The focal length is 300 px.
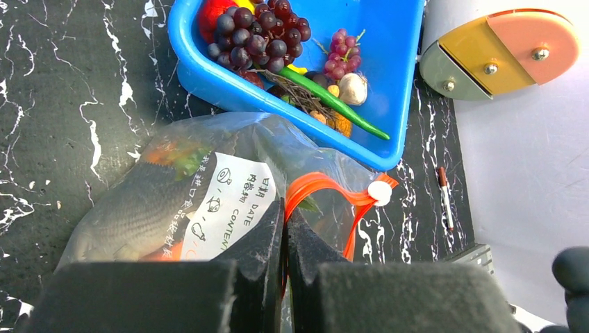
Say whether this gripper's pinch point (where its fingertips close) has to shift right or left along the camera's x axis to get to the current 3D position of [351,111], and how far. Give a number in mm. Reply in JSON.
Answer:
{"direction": "right", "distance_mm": 83}

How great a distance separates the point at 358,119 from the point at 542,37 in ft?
1.164

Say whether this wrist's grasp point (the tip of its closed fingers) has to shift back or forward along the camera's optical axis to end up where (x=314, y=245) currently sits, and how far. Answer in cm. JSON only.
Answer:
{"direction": "back", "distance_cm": 6.0}

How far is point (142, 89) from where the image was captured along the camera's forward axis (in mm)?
341

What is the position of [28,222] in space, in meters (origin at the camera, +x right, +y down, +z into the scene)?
(-0.242, 0.049, 0.276)

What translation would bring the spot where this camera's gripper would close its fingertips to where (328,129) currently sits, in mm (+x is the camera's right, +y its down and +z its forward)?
(45, -62, 177)

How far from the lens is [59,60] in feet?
0.984

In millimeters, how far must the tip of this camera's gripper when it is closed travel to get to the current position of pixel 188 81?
247

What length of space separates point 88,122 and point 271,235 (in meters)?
0.302

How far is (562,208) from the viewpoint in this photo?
0.621 meters

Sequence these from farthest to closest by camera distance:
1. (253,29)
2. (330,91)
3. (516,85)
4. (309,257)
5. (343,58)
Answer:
(516,85) → (343,58) → (330,91) → (253,29) → (309,257)

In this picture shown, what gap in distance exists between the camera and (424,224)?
62.1cm

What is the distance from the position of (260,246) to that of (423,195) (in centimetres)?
61.3

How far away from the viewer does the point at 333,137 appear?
330 millimetres

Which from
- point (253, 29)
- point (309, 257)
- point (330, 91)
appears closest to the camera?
point (309, 257)

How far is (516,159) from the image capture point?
676mm

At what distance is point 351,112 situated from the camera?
388mm

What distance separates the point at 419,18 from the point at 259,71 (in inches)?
10.73

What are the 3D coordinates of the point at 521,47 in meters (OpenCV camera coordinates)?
(0.390, -0.205, 0.497)

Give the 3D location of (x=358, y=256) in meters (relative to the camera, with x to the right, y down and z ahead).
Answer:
(0.118, 0.147, 0.507)

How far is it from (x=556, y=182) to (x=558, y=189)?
15 millimetres

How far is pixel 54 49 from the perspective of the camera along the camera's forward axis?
0.980 feet

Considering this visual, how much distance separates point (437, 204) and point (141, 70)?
0.614 metres

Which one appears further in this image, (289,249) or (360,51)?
(360,51)

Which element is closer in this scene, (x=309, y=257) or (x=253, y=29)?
(x=309, y=257)

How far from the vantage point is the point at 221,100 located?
1.145 feet

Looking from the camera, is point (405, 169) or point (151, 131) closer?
point (151, 131)
